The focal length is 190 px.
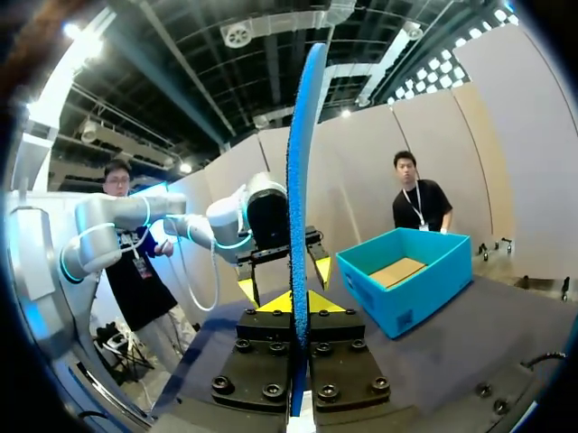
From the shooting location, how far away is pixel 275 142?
1631 mm

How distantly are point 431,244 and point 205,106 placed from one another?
591.6 cm

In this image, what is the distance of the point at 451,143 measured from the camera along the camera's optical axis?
4.529 ft

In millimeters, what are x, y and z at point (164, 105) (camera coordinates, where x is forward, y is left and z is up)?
(3123, 3410, 2910)

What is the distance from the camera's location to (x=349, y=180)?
181.1 centimetres

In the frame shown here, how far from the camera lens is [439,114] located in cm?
135.0

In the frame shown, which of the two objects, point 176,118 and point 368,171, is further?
point 176,118

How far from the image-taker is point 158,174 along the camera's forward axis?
547.9 cm

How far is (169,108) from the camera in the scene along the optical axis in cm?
334.1

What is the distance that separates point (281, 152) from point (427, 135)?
4.920 feet

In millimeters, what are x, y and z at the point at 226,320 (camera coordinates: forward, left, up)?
(685, 322, -421)

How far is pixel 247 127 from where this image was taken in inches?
215.70

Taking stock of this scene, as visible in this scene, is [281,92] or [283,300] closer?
[283,300]

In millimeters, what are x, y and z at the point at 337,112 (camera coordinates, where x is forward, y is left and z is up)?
(5390, -1152, 3574)

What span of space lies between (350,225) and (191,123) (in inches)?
211.90

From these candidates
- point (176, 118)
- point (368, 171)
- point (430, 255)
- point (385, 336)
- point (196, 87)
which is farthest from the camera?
point (176, 118)

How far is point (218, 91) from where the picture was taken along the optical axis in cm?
381.0

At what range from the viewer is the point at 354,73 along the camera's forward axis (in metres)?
4.012

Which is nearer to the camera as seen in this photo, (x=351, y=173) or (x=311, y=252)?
(x=311, y=252)

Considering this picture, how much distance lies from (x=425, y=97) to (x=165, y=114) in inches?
219.19

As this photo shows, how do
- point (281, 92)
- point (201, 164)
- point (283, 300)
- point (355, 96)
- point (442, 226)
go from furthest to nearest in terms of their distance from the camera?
point (201, 164) > point (355, 96) > point (281, 92) > point (442, 226) > point (283, 300)

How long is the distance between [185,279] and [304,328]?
213.2 centimetres

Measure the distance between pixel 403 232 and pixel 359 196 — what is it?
1186mm
